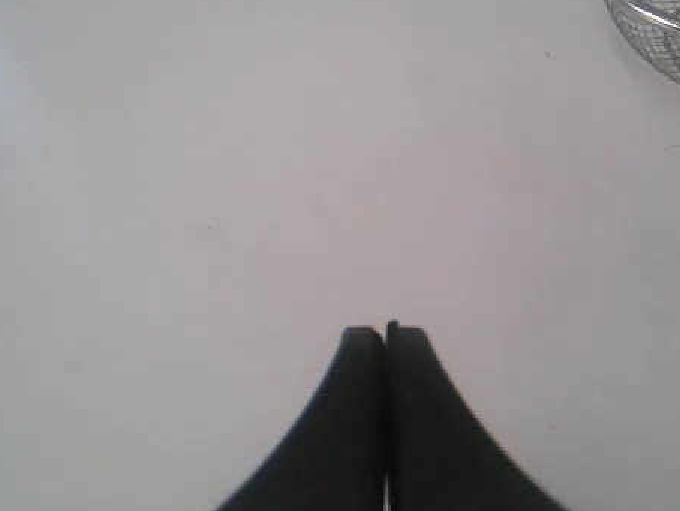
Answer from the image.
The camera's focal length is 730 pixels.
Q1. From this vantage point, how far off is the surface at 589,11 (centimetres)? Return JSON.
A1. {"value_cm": 42.0}

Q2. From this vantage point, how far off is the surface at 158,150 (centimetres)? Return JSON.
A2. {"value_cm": 37.3}

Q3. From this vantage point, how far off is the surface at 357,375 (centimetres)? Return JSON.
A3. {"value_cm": 10.0}

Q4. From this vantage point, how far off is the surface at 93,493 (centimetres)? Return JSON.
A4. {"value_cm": 25.1}

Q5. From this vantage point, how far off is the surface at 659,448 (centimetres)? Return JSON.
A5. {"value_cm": 23.8}

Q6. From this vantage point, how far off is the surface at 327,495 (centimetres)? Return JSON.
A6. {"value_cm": 7.5}

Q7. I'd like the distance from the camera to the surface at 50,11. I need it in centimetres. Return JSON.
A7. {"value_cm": 49.0}

